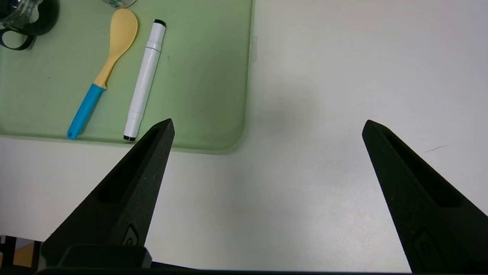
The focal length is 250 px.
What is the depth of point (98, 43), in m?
0.334
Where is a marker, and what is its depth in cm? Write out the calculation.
Pixel: (145, 80)
Opposite edges: (129, 140), (160, 20)
Size in the image = sqrt((160 - 129)^2 + (140 - 20)^2) = 124 px
Physical size: about 15.4 cm
Depth = focal length * physical size / size in the image = 250 * 15.4 / 124 = 31.0 cm
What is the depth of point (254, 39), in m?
0.300
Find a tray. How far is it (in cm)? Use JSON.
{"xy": [213, 102], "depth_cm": 30.2}
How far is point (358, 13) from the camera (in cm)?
28.5
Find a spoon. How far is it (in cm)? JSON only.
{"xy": [103, 72], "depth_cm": 32.3}
